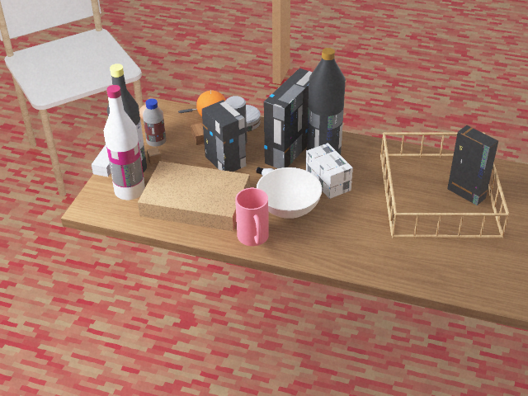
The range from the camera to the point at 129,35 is 4.29 m.
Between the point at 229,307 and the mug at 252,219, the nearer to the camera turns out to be the mug at 252,219.
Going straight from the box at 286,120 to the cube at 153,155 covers 0.36 m.
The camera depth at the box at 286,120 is 1.99 m.
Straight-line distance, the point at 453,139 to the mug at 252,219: 1.99 m.
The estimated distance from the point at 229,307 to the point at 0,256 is 0.91 m.
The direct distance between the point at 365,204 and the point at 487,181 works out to 0.30 m.
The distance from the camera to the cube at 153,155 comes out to 2.09 m.
